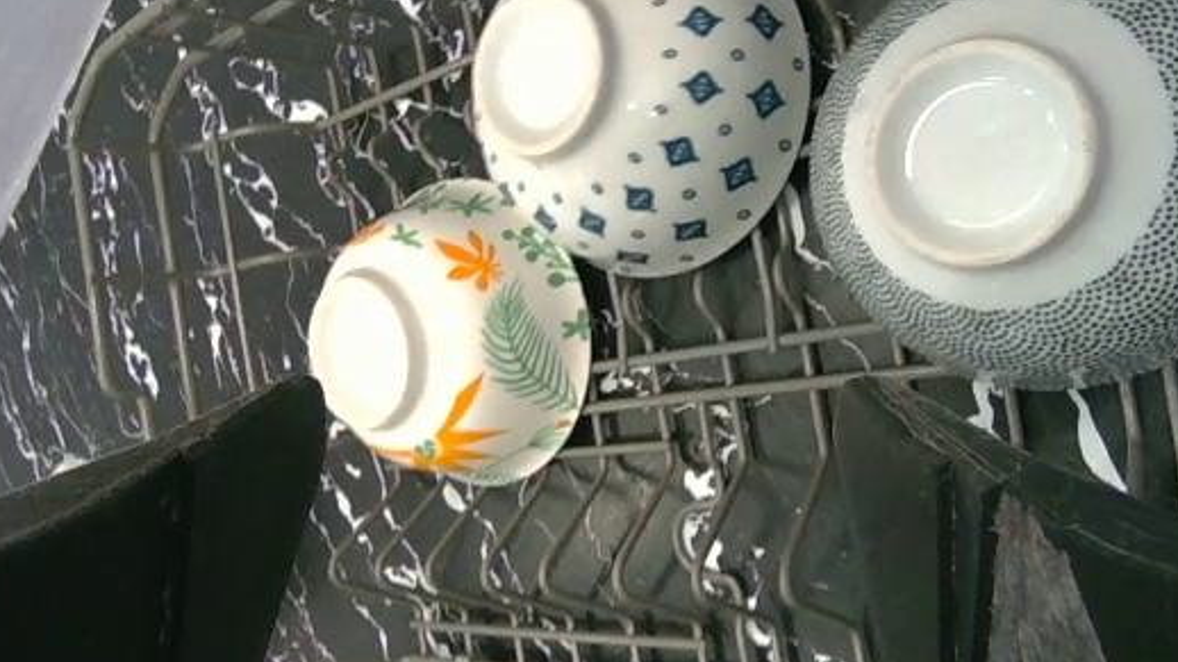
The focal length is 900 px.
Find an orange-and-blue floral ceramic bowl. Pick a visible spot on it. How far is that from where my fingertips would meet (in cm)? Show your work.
Where the fingertips would meet: pixel (580, 391), depth ≈ 14.9 cm
Orange-and-blue floral ceramic bowl: pixel (449, 321), depth ≈ 29.7 cm
Ahead = object depth - fingertip depth = 29.7 - 14.9 = 14.8 cm
Right of the fingertips ≈ -5.2 cm
Down from the fingertips ≈ -0.6 cm
Distance = sqrt(ahead^2 + right^2 + down^2) = sqrt(14.8^2 + (-5.2)^2 + (-0.6)^2) = 15.7 cm
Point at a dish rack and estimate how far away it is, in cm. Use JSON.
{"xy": [644, 651], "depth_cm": 33.1}
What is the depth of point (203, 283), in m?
0.486
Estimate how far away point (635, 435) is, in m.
0.325
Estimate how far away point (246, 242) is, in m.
0.458
